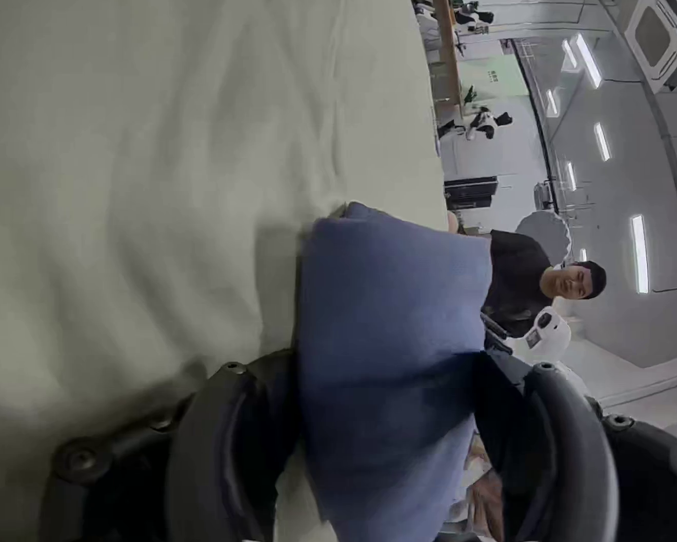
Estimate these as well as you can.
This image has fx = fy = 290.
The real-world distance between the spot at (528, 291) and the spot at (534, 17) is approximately 7.0 metres.
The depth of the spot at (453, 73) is 1.6 metres.
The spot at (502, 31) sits 4.3 metres from the camera.
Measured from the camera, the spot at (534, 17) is 3.7 metres away.
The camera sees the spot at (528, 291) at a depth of 1.2 metres.
